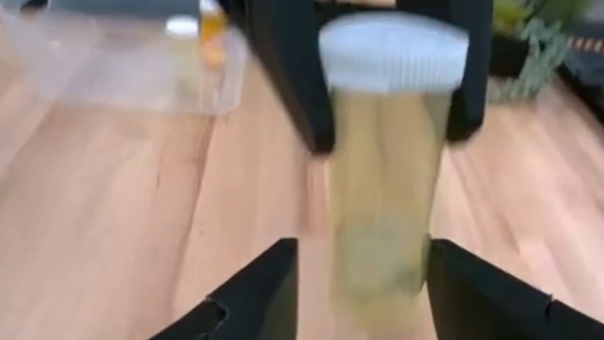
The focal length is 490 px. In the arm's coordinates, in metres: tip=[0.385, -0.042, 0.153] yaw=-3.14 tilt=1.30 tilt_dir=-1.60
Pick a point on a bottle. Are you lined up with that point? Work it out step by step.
Bottle: at (388, 172)
Spot straight below the gripper: (370, 257)
Gap right in the picture ≈ -0.001 m
Gap up in the picture ≈ -0.003 m
Picture right, in the arm's axes = (cos(yaw), sin(yaw)) = (cos(-3.14), sin(-3.14)) = (-1.000, -0.002)
Picture up, in the arm's axes = (-sin(yaw), cos(yaw)) = (0.002, -1.000)
Move = gap right * picture right + gap up * picture up = -0.001 * (-1.000, -0.002) + (-0.003) * (0.002, -1.000) = (0.001, 0.003) m
New position = tip + move = (0.385, -0.042) + (0.001, 0.003) = (0.386, -0.039) m
Length of the move = sqrt(0.001^2 + 0.003^2) = 0.003 m
Lined up (within 0.02 m)? 0.003 < 0.02, so yes
